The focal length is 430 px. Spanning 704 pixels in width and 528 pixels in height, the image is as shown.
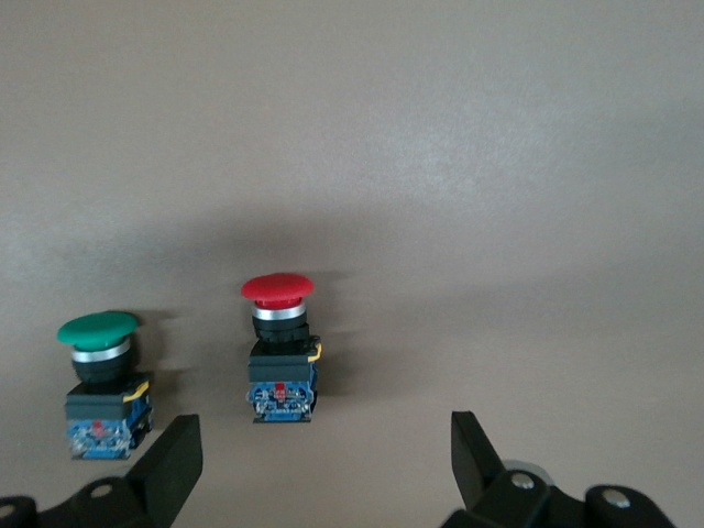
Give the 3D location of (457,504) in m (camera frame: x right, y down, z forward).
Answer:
(0.066, 0.155, 0.273)

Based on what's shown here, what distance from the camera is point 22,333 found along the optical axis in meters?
0.26

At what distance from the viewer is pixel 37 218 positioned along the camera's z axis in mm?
246

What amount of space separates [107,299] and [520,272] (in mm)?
247

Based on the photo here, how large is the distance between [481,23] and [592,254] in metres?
0.14

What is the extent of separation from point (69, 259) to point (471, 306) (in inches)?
9.44

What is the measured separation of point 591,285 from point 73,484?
348mm

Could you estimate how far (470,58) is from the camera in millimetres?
231

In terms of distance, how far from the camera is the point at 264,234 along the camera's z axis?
0.25 meters

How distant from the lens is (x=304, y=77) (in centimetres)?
23.3

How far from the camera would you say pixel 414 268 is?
25.0 centimetres

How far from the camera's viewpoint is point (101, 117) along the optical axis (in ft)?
0.78

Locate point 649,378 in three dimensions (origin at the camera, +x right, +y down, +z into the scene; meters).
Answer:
(0.181, 0.070, 0.259)

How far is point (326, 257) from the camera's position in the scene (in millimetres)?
250

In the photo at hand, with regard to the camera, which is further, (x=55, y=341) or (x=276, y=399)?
(x=55, y=341)
